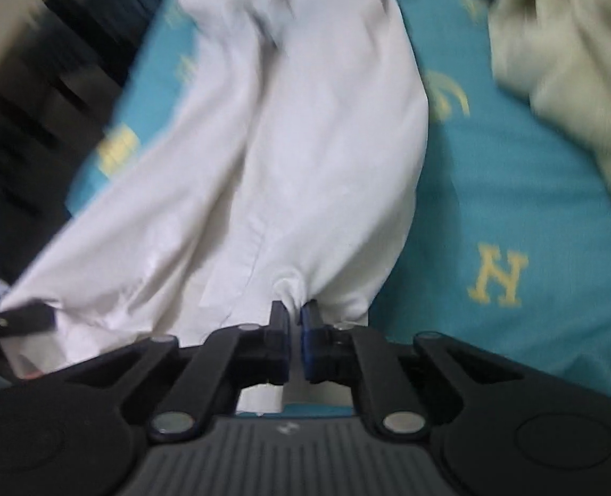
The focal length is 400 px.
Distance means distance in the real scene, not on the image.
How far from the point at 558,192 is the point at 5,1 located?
3.541 ft

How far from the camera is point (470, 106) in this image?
34.3 centimetres

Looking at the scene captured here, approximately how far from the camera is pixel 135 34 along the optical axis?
1.174m

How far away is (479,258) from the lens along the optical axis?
290mm

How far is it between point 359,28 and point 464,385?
420 millimetres

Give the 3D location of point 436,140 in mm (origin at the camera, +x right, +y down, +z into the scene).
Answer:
(120, -96, 339)

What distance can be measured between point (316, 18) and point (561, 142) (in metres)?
0.320

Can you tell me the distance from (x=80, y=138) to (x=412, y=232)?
155.7 cm

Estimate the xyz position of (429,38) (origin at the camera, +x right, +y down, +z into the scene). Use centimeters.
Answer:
(14.4, -23.5, 39.0)

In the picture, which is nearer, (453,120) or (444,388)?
(444,388)

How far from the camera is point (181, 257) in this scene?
0.302 metres

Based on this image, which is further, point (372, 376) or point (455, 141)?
point (455, 141)

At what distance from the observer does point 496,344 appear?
10.33 inches

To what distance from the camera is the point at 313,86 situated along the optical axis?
14.61 inches

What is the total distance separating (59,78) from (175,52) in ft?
3.595

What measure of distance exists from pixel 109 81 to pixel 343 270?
68.24 inches

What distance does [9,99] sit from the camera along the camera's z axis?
1304mm

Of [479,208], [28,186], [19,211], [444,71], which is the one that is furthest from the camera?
[28,186]

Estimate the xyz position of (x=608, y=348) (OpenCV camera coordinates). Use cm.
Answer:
(22.7, 8.0, 22.6)

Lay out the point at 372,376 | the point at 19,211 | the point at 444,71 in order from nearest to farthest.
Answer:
the point at 372,376 < the point at 444,71 < the point at 19,211

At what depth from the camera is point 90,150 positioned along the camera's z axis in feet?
4.381

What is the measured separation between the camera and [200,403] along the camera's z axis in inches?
2.57
